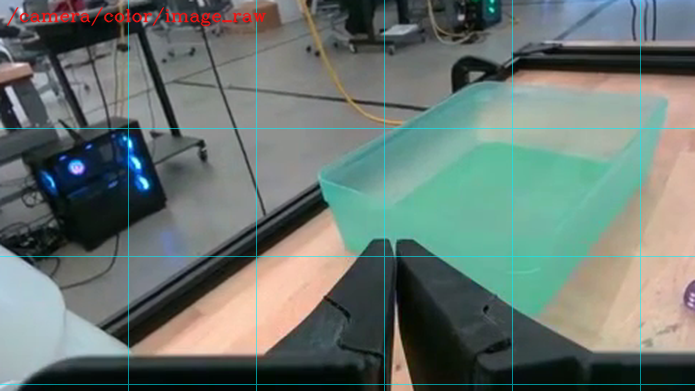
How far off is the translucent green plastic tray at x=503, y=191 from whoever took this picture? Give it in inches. about 17 in
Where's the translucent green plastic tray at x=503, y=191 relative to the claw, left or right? right
